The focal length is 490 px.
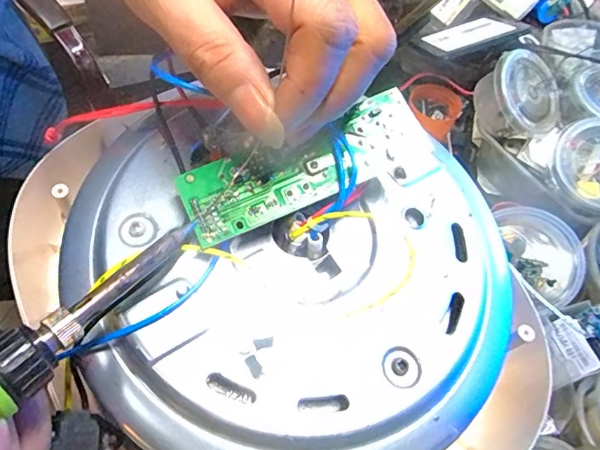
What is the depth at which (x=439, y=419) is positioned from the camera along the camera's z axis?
7.91 inches

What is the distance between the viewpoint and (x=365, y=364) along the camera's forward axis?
0.648 ft

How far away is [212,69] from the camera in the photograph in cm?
17.2

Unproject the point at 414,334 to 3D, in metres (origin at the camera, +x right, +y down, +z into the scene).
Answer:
(0.048, 0.046, 0.206)

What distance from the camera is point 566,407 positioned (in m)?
0.346

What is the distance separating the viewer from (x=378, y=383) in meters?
0.195

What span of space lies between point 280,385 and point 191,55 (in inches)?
5.01

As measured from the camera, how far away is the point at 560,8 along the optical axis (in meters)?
0.516

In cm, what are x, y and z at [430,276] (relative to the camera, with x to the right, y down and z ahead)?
(5.8, 2.3, 22.0)

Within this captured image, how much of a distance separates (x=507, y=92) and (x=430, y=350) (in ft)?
1.022

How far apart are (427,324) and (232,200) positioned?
0.322 ft

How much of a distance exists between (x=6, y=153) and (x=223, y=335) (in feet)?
1.473

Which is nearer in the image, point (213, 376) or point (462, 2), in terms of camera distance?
point (213, 376)

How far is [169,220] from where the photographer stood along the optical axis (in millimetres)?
213

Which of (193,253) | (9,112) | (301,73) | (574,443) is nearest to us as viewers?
(301,73)

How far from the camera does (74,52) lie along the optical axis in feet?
2.608

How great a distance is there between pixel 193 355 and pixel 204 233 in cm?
4.8

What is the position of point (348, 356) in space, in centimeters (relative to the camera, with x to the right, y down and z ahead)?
(2.0, 5.3, 19.8)

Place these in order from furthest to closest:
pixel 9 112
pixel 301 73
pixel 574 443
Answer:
pixel 9 112
pixel 574 443
pixel 301 73

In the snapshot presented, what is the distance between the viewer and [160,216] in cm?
21.2

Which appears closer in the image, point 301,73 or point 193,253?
point 301,73

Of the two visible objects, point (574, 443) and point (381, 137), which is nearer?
point (381, 137)

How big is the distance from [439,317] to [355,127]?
0.297 ft
